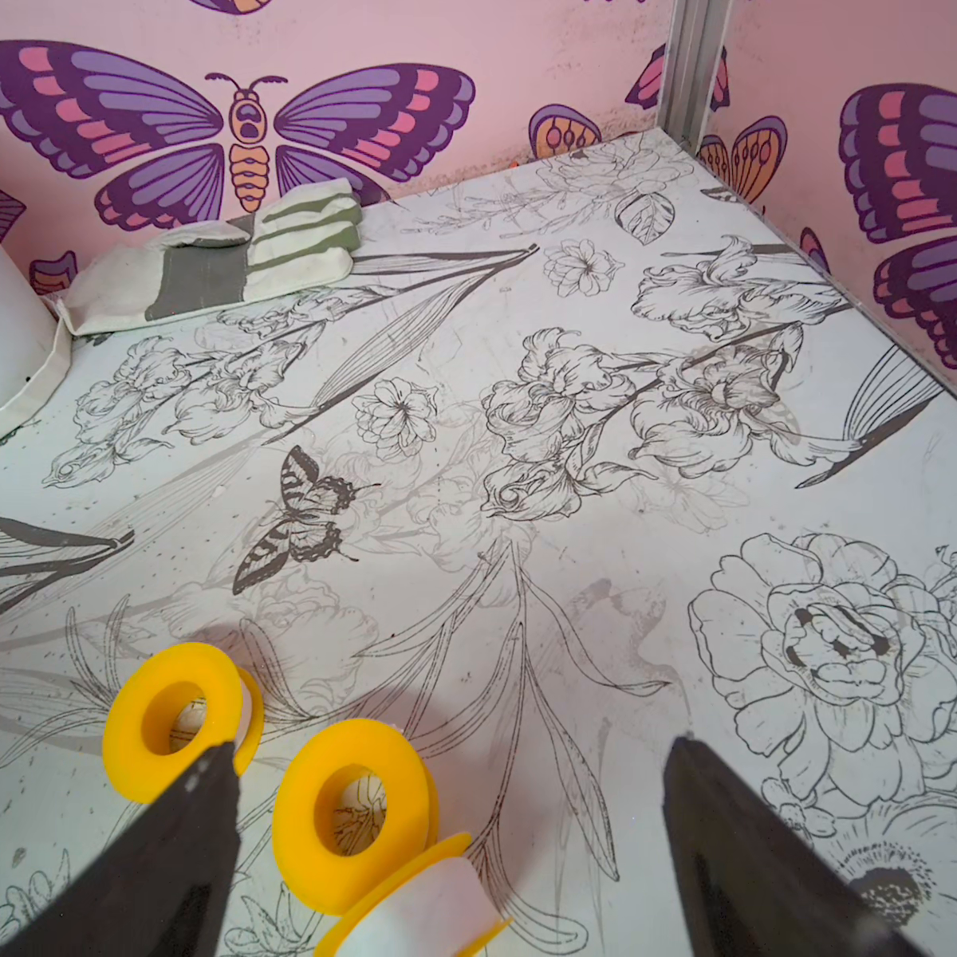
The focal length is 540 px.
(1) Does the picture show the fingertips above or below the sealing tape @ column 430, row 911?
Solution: above
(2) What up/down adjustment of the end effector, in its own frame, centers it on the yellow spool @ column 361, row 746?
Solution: 95mm down
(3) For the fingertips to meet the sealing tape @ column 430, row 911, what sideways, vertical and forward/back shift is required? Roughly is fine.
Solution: 7mm left; 89mm down; 23mm forward
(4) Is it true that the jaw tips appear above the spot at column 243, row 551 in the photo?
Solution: nope
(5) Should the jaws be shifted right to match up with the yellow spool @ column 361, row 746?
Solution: nope
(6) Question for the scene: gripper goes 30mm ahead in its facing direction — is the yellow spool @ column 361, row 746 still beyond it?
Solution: yep
